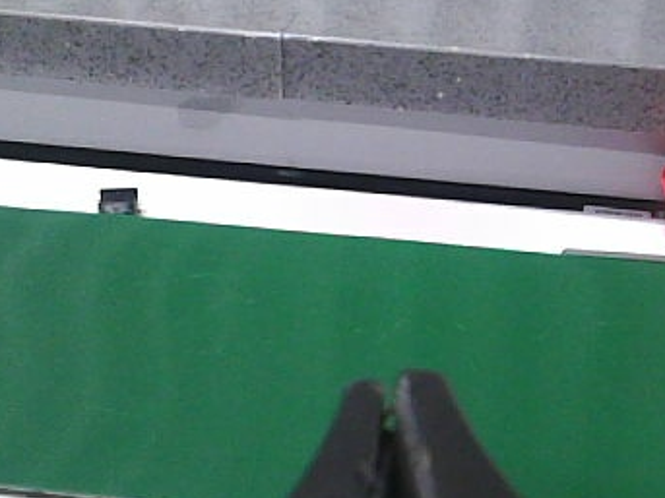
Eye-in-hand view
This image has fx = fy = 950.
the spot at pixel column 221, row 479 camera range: 0.268m
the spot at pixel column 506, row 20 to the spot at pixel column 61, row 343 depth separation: 0.229m
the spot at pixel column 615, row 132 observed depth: 0.514m
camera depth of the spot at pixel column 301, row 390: 0.300m
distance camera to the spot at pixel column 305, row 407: 0.293m
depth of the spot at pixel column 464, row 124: 0.534m
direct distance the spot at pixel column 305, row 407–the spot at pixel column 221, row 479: 0.037m
